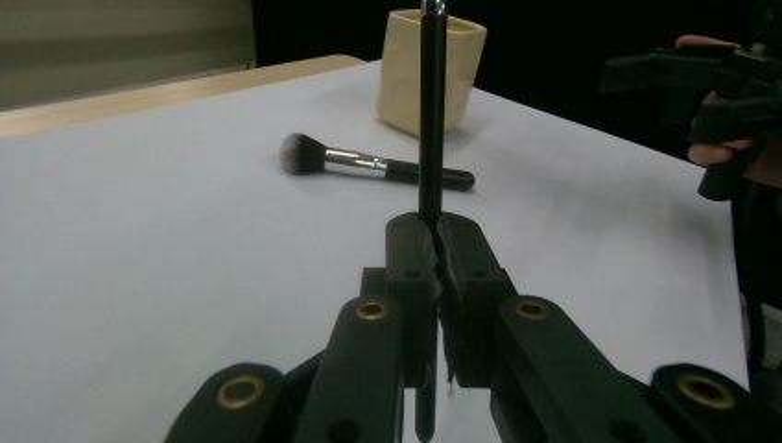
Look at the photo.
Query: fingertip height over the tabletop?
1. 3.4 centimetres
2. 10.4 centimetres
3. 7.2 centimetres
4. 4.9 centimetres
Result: 2
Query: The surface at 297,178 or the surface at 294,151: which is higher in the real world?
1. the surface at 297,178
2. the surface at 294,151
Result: 2
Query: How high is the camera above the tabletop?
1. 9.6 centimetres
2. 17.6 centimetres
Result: 2
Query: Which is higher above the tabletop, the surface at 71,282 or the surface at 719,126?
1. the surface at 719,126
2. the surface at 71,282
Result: 1
